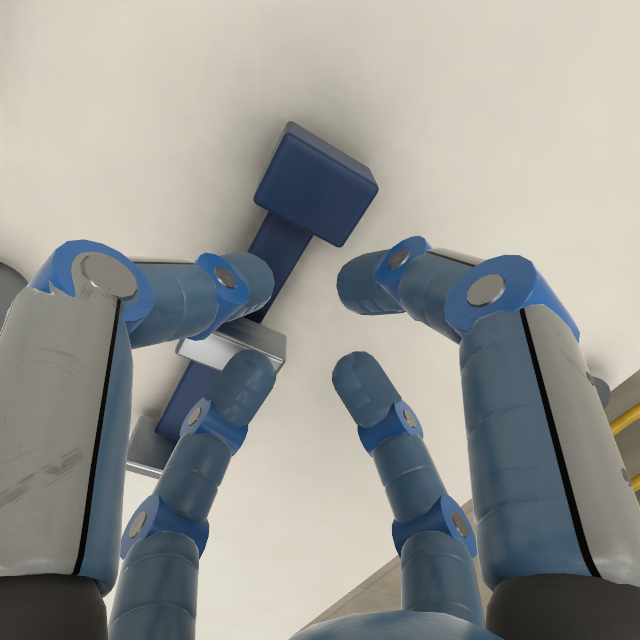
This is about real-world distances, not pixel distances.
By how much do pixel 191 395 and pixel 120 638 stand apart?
5.02 inches

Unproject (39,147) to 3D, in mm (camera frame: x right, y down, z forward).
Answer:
(-105, -65, 156)

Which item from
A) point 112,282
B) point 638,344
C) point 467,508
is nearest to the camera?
point 112,282

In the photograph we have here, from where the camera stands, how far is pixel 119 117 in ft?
0.495

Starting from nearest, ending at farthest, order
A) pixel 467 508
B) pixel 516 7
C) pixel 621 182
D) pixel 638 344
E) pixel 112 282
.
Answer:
1. pixel 112 282
2. pixel 516 7
3. pixel 621 182
4. pixel 638 344
5. pixel 467 508

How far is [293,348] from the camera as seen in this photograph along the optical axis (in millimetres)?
214

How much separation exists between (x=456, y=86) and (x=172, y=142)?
10.6 cm

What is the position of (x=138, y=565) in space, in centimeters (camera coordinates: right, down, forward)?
(-4.4, 6.0, 10.2)

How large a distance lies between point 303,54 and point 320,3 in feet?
0.049

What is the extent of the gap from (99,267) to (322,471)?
0.233m

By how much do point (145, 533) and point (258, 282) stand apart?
0.239 ft

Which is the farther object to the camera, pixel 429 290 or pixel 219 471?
pixel 219 471

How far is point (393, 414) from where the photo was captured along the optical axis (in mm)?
135

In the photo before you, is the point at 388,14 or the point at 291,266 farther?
the point at 291,266

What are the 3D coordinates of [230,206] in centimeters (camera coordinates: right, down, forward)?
(-3.7, -4.7, 17.1)

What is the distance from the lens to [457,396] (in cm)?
23.7

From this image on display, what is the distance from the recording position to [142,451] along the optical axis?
0.213 m

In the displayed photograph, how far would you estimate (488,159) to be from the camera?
0.163 meters

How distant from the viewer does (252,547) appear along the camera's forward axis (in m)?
0.324

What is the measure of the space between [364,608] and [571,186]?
2.424 metres

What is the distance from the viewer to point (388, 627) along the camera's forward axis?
3.1 centimetres

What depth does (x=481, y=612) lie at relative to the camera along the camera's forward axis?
0.099m

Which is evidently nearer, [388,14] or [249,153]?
[388,14]
